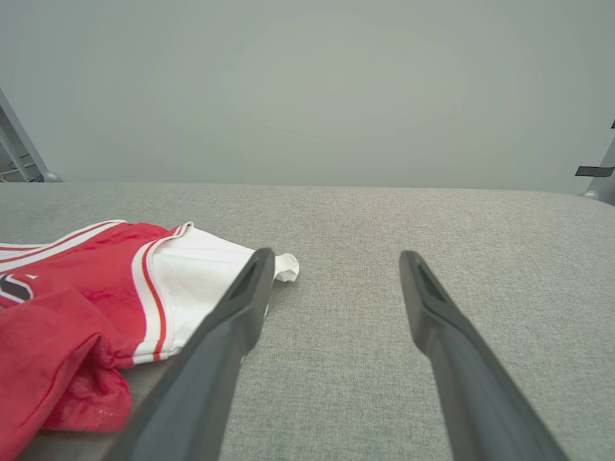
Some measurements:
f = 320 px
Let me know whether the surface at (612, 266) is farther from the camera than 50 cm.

No.

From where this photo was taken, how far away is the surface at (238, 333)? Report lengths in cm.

Around 8.0 cm.

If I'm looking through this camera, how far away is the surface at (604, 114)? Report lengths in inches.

Around 18.9 in.

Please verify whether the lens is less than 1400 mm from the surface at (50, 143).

Yes.

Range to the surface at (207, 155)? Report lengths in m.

Around 0.663 m.

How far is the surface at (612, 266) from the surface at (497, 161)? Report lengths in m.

Around 0.353 m.

